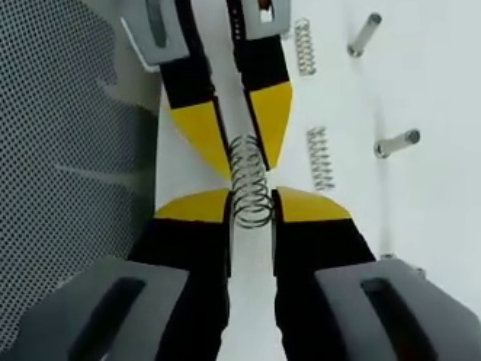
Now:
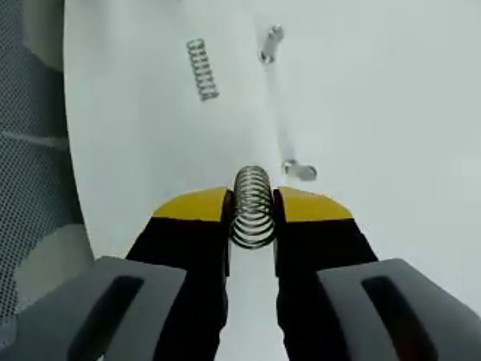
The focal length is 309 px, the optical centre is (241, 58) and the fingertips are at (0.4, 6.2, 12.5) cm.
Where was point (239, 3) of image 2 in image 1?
[361, 91]
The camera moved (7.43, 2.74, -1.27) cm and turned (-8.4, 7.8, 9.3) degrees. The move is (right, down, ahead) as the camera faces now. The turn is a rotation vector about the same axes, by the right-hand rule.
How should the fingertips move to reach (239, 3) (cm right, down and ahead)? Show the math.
Same point in image 1: (361, 91)
Lens distortion: too large to triangulate
Depth by eye ~ 28.9 cm
Right of the camera = (x - centre x) * depth / focal length = (239 - 241) * 28.9 / 309 = -0.2 cm
Down from the camera = (y - centre y) * depth / focal length = (3 - 58) * 28.9 / 309 = -5.1 cm
From the fingertips = (right, down, depth) - fingertips = (-0.2, -5.1, 28.9) - (0.4, 6.2, 12.5) = (-0.6, -11.3, 16.4) cm
Between the fingers? no
